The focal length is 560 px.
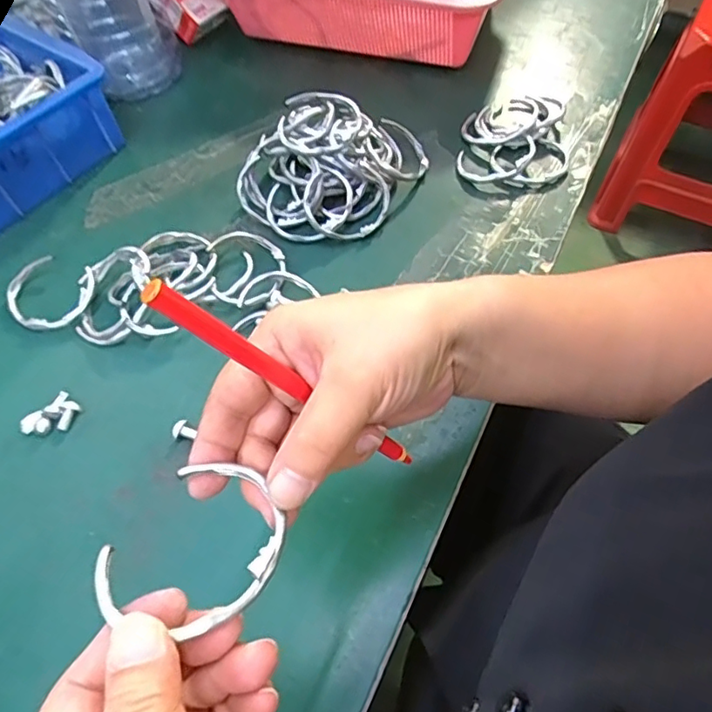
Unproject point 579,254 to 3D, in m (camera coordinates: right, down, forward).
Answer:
(0.529, -0.240, 1.289)

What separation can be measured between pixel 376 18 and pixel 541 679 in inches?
20.67

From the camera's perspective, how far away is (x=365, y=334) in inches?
8.76

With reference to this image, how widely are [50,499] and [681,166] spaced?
1.795 meters

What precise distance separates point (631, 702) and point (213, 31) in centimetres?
66.6

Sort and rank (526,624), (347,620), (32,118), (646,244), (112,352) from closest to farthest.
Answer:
(526,624) < (347,620) < (112,352) < (32,118) < (646,244)

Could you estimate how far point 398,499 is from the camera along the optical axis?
1.082 feet

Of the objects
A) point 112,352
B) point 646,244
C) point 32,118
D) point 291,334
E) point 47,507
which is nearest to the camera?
point 291,334

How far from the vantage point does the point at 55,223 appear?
0.473m

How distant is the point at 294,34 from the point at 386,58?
3.76 inches

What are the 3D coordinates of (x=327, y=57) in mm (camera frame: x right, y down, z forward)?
(-29, -302, 560)

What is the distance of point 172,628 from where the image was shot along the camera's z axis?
0.626 ft

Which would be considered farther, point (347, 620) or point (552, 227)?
point (552, 227)

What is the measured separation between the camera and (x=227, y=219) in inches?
18.08

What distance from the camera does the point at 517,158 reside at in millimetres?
472

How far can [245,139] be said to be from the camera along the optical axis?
0.503m

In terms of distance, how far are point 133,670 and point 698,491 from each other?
18.3 centimetres

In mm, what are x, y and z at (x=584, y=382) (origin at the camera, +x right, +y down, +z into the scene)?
(112, 13, 270)

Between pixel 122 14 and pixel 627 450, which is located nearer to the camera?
pixel 627 450

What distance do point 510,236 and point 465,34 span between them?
0.208 meters

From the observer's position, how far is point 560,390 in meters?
0.273

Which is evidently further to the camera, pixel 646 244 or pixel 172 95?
pixel 646 244

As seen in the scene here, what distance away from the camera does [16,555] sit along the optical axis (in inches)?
13.38
